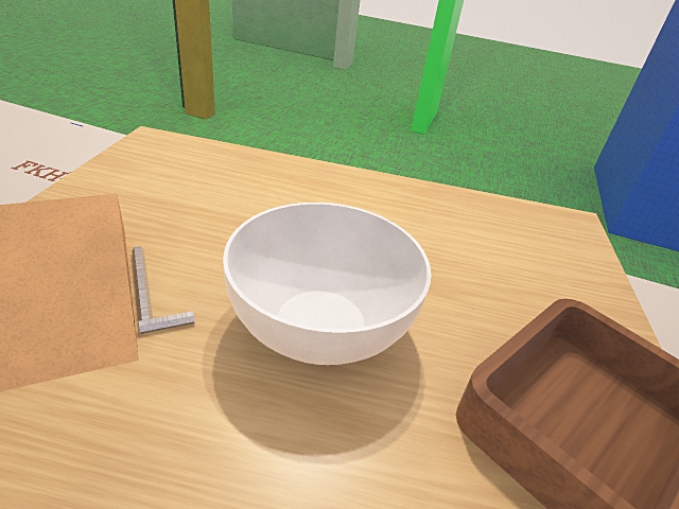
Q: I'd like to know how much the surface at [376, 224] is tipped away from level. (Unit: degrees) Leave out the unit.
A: 88
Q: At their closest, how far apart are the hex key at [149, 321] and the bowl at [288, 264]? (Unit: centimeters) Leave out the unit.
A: 3
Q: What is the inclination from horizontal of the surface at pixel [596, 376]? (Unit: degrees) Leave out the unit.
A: 0
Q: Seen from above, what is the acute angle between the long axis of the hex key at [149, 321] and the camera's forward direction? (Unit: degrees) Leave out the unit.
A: 27
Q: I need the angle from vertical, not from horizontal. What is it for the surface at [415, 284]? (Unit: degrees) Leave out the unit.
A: 13
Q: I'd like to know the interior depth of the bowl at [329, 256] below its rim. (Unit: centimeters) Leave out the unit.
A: 5
